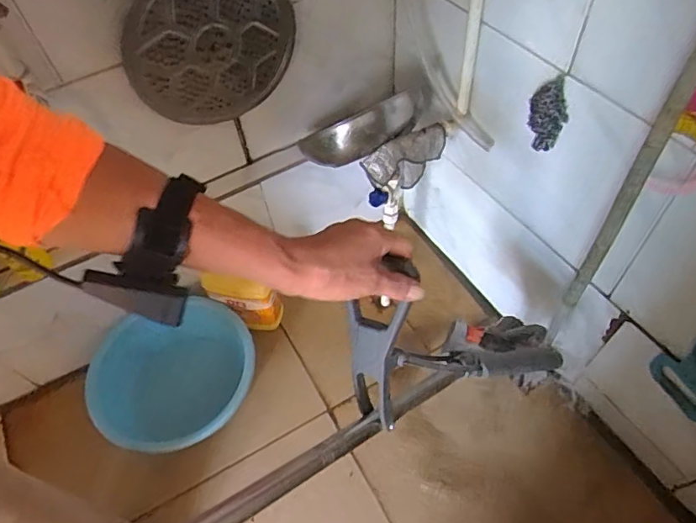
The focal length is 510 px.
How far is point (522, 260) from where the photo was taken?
0.992 meters

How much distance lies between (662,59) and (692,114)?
0.350 ft

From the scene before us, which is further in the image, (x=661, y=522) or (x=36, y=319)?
(x=36, y=319)

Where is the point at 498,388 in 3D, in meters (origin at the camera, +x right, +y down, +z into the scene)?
(0.312, 0.263, 1.050)

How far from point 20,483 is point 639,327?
33.60 inches

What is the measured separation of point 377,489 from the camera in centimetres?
94.5

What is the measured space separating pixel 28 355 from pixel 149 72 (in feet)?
2.115

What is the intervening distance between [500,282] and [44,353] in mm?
963

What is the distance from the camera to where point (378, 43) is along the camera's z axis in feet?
3.183

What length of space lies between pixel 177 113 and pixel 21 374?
0.642 m

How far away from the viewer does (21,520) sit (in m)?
0.544

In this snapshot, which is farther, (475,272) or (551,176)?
(475,272)

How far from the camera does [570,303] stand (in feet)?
2.094

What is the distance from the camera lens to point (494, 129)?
87.1cm

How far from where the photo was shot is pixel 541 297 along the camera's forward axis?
39.43 inches

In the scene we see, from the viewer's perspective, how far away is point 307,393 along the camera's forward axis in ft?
3.555

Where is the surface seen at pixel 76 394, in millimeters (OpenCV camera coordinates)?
(-581, 285, 1089)

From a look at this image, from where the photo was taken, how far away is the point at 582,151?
75.3 cm

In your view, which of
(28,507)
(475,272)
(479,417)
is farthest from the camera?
(475,272)

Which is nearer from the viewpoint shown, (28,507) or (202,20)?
(28,507)

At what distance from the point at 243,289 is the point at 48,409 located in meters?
0.498

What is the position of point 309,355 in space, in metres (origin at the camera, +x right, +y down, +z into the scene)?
(-0.084, 0.205, 1.113)

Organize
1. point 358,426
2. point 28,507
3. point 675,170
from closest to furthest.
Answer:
point 358,426 → point 28,507 → point 675,170
